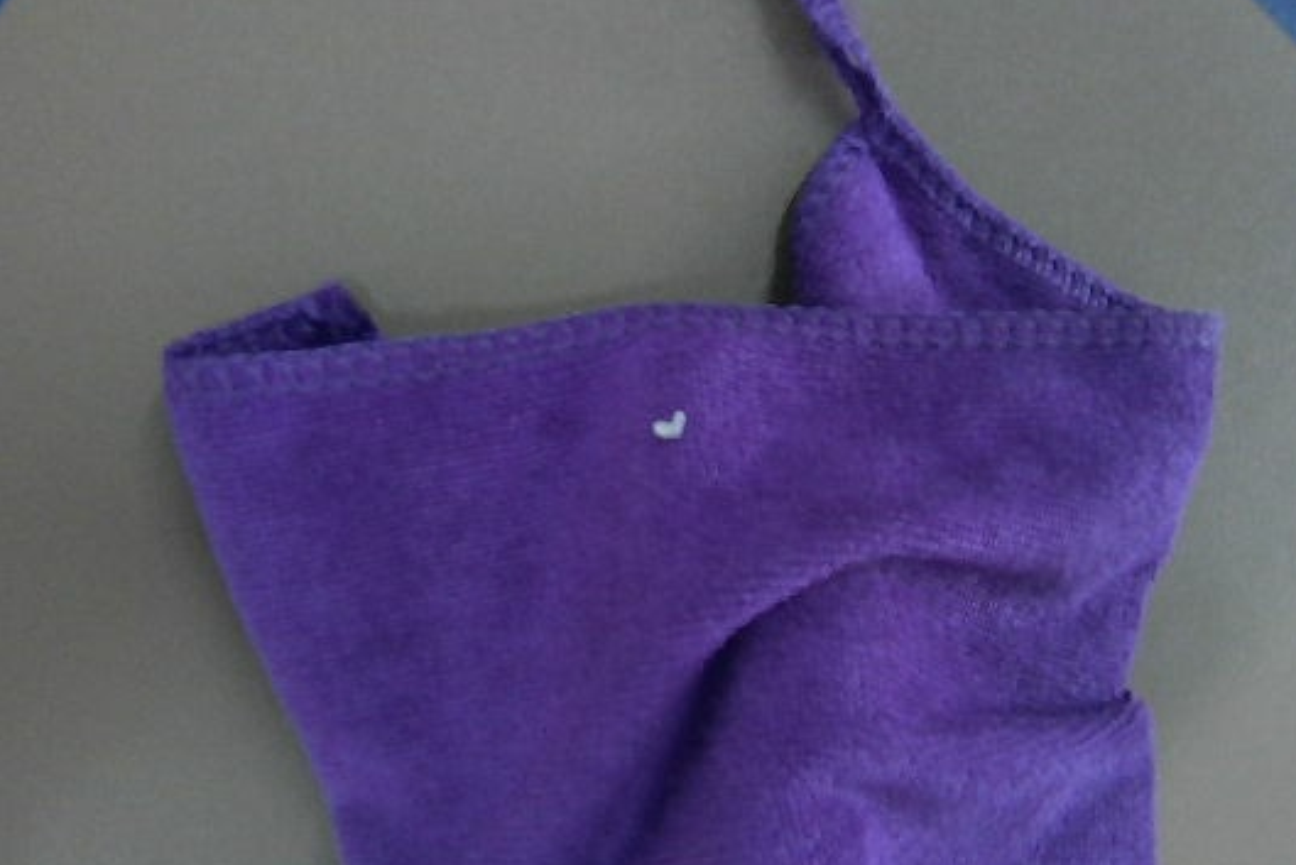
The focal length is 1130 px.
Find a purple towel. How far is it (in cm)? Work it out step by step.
Pixel: (689, 709)
Edges: (192, 485), (1189, 485)
Apparent span = 1189 − 192 = 997 px
Real span ≈ 14.7 cm
Distance from the camera = focal length × real span ÷ apparent span = 1130 × 14.7 ÷ 997 = 16.7 cm
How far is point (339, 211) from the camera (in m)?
0.172
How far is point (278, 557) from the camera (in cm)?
16.3
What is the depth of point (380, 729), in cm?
16.6
